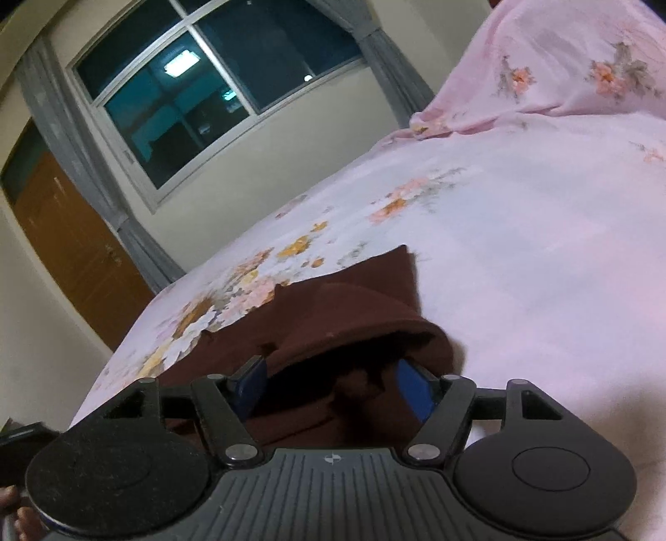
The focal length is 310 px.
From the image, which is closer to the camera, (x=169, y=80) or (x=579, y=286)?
(x=579, y=286)

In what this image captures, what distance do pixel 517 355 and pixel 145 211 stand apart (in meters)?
2.13

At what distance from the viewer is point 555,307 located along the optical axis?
0.15 meters

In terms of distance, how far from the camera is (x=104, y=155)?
4.998 feet

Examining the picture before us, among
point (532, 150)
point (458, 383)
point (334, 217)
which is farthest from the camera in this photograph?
point (334, 217)

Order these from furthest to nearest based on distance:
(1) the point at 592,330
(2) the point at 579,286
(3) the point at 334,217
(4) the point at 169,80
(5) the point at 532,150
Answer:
(4) the point at 169,80, (3) the point at 334,217, (5) the point at 532,150, (2) the point at 579,286, (1) the point at 592,330

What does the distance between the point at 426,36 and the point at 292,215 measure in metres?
1.56

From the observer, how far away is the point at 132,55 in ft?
4.30

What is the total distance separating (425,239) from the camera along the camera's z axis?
30.0 cm

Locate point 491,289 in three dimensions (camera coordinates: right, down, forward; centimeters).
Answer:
(11.0, 0.2, 19.5)

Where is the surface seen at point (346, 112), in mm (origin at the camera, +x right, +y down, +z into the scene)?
(92, -1007, 1593)

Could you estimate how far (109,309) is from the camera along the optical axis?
197.0 cm

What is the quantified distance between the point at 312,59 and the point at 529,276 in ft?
6.16

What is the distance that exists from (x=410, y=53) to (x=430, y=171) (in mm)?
1540

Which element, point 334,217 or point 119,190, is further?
point 119,190

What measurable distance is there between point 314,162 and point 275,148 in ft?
0.80

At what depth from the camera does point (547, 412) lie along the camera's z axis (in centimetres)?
6.6

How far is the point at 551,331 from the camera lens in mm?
141

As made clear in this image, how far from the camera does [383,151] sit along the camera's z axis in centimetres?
82.0

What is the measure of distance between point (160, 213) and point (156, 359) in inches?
62.22

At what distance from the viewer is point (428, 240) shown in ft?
0.96

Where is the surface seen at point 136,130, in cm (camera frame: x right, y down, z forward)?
(-127.7, -103.3, 155.9)

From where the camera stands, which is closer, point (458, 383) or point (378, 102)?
point (458, 383)
